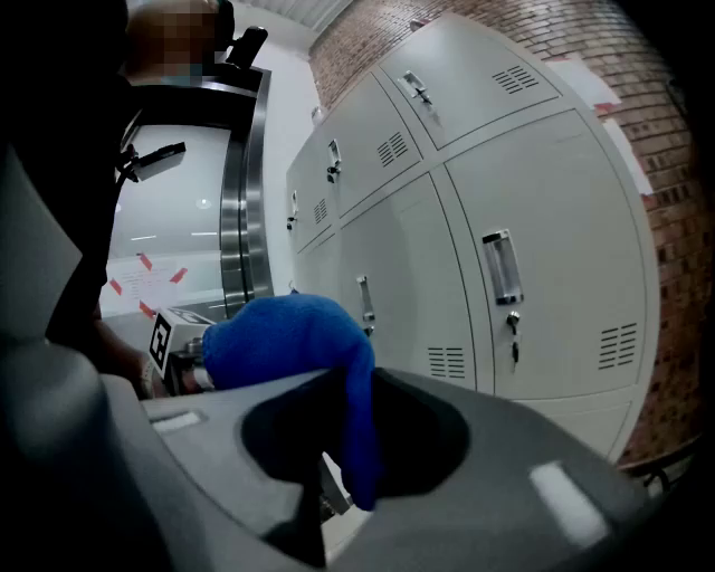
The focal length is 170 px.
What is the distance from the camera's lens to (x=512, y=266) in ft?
0.637

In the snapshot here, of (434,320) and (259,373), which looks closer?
(259,373)

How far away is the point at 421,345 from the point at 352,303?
8.18 inches

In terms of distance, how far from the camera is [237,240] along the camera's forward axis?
70.2cm

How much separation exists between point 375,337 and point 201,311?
0.777 meters

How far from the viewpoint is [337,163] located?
43.9cm

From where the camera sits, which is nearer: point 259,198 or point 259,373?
point 259,373

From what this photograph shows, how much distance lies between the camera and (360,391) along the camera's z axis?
0.096 m

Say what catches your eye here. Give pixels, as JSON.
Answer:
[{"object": "cloth", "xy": [292, 335]}, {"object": "doors", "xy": [536, 279]}]

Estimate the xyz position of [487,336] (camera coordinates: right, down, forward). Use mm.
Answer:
(207, 82, 227)

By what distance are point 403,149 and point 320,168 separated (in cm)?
33.7

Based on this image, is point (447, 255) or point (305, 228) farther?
point (305, 228)

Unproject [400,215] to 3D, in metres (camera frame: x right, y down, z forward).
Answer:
(0.084, -0.142, 0.319)

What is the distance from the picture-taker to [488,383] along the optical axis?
22.3 centimetres

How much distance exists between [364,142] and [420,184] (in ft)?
0.733

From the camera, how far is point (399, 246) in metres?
0.331

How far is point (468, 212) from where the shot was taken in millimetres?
230

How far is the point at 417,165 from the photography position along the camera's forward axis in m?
0.278
